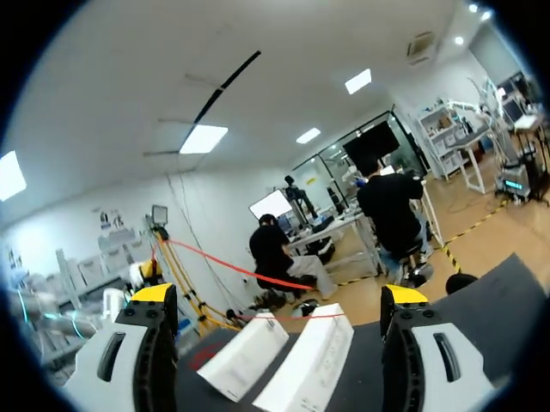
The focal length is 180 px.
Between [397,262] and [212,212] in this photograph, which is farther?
[212,212]

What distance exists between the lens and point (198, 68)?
1.17 m

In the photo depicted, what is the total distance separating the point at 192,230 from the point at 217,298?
3.686 feet

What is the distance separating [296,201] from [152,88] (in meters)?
2.86

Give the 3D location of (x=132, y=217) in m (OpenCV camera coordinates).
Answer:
(-2.037, 0.110, 1.907)

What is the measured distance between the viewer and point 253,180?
14.715ft

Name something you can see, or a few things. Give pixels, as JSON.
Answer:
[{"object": "blocks", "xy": [310, 364]}, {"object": "tape", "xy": [259, 276]}]

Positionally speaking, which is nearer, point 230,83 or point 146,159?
point 230,83

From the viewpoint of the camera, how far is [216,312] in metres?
1.93

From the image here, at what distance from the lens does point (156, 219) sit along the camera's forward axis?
5.184ft

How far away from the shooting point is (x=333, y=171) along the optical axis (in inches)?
217.17

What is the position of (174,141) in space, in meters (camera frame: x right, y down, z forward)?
(-1.421, -0.923, 2.018)

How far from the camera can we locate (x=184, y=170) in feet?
9.59

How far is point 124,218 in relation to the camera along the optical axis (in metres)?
1.79

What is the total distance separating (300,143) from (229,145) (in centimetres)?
239.6

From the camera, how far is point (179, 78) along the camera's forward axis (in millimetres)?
1153

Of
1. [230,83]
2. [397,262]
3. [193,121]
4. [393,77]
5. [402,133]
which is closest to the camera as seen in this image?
[397,262]

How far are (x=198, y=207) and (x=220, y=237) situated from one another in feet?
2.10
